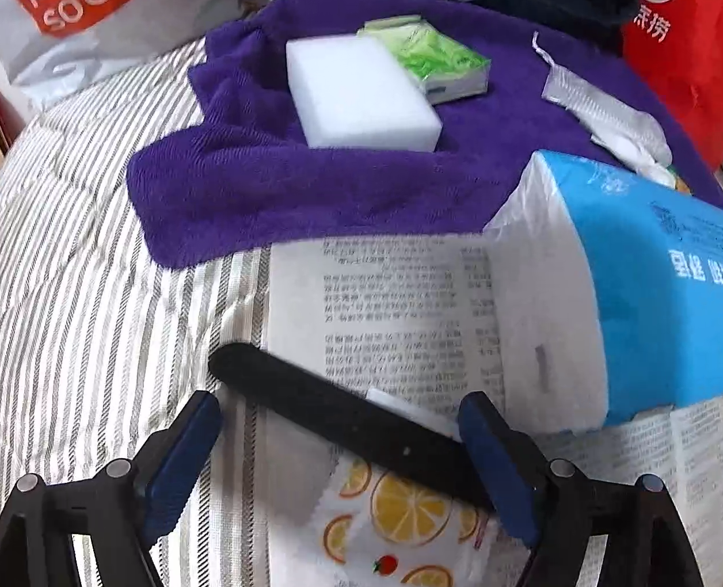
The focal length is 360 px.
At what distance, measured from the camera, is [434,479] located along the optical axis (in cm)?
10.2

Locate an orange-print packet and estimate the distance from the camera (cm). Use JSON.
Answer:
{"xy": [402, 529], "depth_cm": 9.6}

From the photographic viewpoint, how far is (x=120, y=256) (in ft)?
0.452

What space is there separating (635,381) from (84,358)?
0.632ft

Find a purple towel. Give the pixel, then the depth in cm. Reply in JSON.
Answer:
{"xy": [240, 178], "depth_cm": 11.3}

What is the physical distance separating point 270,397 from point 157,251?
80 millimetres

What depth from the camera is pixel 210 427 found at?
0.323 ft

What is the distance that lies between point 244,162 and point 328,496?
0.115 metres

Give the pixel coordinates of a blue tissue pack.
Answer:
(661, 305)

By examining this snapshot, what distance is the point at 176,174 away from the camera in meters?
0.110

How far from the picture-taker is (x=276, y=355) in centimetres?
12.2

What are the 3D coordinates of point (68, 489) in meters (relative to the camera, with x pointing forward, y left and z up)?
(0.053, 0.070, -0.048)

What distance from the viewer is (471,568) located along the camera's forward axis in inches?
3.52

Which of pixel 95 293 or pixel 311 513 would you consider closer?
pixel 311 513

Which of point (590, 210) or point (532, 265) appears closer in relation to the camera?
point (590, 210)

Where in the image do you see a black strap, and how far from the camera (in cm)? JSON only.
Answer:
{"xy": [344, 414], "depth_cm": 11.0}

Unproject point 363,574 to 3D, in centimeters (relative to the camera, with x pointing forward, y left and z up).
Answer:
(8.8, -0.2, -9.1)

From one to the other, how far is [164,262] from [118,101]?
0.182m

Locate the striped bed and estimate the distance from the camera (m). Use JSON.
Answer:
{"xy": [56, 276], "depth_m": 0.131}

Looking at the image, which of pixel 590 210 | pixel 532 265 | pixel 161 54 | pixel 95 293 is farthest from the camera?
pixel 161 54

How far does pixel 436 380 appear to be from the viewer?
0.399ft

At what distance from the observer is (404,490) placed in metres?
0.101
